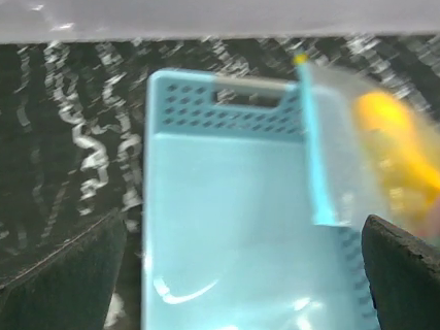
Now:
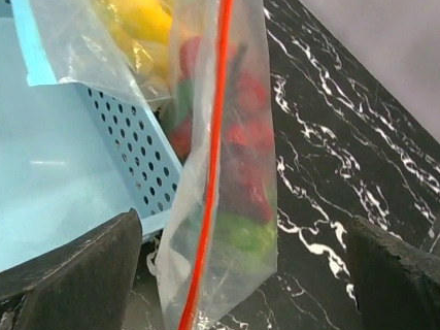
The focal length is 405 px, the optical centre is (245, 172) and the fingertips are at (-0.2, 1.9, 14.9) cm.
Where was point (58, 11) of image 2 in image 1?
[339, 159]
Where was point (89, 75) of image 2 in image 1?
[358, 223]
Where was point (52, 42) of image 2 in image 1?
[332, 187]
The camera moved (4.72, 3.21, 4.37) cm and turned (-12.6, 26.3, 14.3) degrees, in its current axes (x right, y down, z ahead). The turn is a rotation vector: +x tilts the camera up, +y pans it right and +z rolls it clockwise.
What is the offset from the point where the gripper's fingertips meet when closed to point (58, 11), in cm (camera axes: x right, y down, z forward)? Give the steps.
Same point in image 1: (339, 159)
Lens distortion: small
Corrected for the turn = (339, 159) rotated by (12.6, -26.3, -14.3) degrees = (133, 67)
Parallax in x = 133 - 58 = 75 px
Pixels from centre = 133 - 245 = -112 px
Depth = (focal length * move right - pixels from centre * move ahead) / parallax = (405 * 4.72 - (-112) * 4.37) / 75 = (1911.6 - (-489.44)) / 75 = 2401.04 / 75 = 32.0 cm
Right of the camera: about -15.0 cm
Down from the camera: about -12.9 cm
From the fingertips = (right, down, depth) - fingertips = (-15.0, -12.9, 32.0) - (-0.2, 1.9, 14.9) = (-14.8, -14.8, 17.1) cm
Would closing now pinch that exact spot? no
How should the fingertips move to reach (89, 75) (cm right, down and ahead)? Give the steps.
Same point in image 1: (358, 223)
Lens distortion: small
Corrected for the turn = (358, 223) rotated by (12.6, -26.3, -14.3) degrees = (167, 127)
Parallax in x = 167 - 89 = 78 px
Pixels from centre = 167 - 245 = -78 px
Depth = (focal length * move right - pixels from centre * move ahead) / parallax = (405 * 4.72 - (-78) * 4.37) / 78 = (1911.6 - (-340.86)) / 78 = 2252.46 / 78 = 28.9 cm
Right of the camera = (x - centre x) * depth / focal length = (89 - 245) * 28.9 / 405 = -11.1 cm
Down from the camera = (y - centre y) * depth / focal length = (75 - 172) * 28.9 / 405 = -6.9 cm
From the fingertips = (right, down, depth) - fingertips = (-11.1, -6.9, 28.9) - (-0.2, 1.9, 14.9) = (-10.9, -8.8, 14.0) cm
Would closing now pinch that exact spot? no
